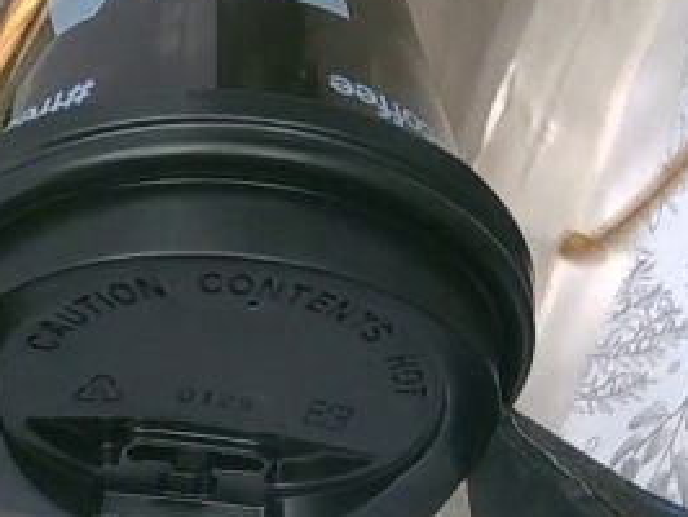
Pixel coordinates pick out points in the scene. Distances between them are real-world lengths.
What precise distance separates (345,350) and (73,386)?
0.034 metres

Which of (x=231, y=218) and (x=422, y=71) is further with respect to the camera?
(x=422, y=71)

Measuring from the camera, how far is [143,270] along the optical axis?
107mm

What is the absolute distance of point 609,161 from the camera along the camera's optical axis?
0.706 ft

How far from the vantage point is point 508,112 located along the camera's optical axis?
22.7cm

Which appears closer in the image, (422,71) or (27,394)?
(27,394)

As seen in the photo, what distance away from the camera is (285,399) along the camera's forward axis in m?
0.129

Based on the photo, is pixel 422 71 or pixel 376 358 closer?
pixel 376 358

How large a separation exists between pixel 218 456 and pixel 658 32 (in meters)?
0.130

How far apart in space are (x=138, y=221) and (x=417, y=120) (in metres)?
0.044

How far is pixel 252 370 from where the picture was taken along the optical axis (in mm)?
123

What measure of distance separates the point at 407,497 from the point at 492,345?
0.106 ft

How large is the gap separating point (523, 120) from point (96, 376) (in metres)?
0.131

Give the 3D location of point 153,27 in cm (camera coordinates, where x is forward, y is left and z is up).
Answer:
(13.1, 2.5, 3.0)

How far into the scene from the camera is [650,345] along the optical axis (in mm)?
447

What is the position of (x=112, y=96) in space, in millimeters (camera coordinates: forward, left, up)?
(121, 28, 19)

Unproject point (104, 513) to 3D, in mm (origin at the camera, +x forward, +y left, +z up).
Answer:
(141, 34, -37)

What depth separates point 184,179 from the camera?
0.361 ft

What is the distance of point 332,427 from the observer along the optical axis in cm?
13.5

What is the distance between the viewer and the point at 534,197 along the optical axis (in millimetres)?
220
